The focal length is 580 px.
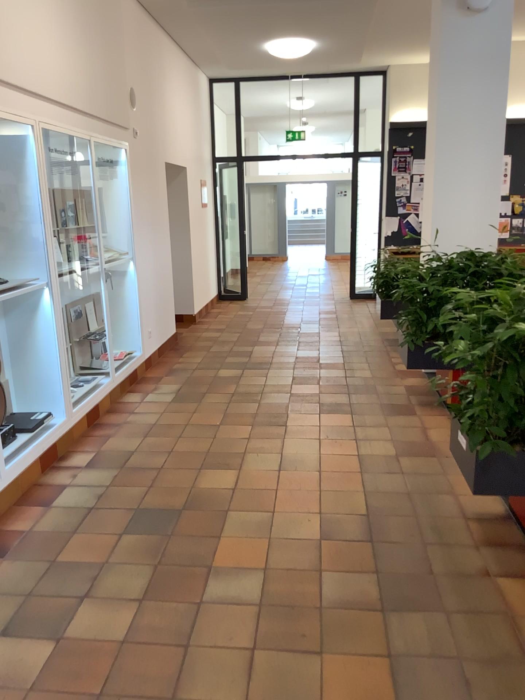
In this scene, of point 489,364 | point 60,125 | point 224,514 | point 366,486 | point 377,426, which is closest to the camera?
point 489,364

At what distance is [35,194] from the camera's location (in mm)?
3777

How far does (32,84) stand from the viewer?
11.3 ft

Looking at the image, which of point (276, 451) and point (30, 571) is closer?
point (30, 571)

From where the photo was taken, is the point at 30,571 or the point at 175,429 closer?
the point at 30,571

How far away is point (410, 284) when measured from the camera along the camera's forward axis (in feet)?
15.3

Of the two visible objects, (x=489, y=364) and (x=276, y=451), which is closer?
(x=489, y=364)

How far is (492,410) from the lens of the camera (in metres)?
2.47

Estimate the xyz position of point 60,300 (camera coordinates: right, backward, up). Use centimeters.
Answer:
(-137, -392, 28)

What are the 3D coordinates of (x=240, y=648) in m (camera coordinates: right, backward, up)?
(-0.08, -2.17, -1.15)

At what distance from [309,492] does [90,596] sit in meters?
1.34

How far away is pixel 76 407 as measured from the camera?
4.20 m

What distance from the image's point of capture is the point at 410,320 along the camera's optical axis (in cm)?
464

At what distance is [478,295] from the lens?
265 cm

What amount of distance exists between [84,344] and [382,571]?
9.28 feet

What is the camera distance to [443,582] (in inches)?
99.1

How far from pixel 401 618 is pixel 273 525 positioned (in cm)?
87

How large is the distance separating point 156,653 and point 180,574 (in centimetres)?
47

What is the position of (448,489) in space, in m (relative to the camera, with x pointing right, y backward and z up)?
(1.07, -3.31, -0.84)

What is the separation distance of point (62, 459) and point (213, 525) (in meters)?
1.33

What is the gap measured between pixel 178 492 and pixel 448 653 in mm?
1730

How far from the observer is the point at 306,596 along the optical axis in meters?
2.44

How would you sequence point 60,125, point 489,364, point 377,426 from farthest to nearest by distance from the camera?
point 377,426 → point 60,125 → point 489,364
